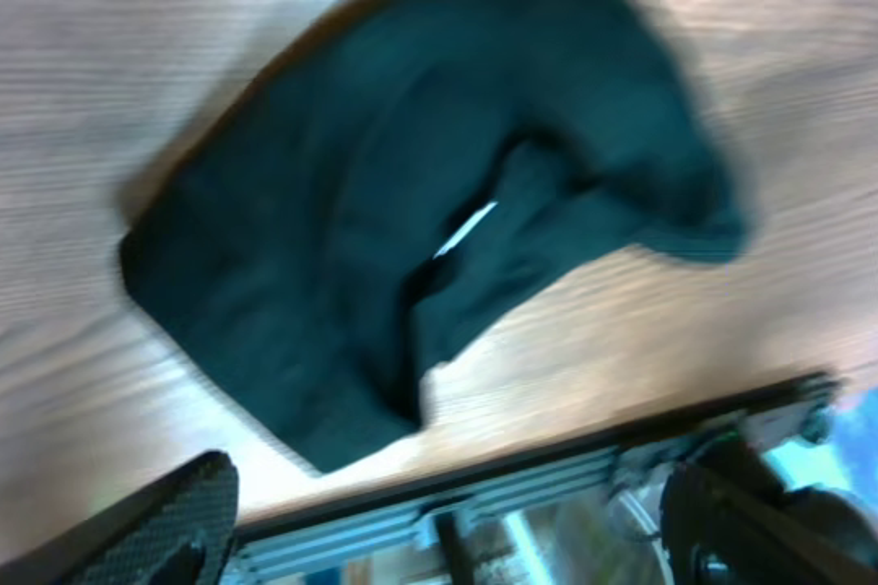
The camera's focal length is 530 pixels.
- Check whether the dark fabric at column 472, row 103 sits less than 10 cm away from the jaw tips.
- Nope
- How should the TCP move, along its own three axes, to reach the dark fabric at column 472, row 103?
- Right 0.8 cm, up 4.5 cm, forward 17.6 cm
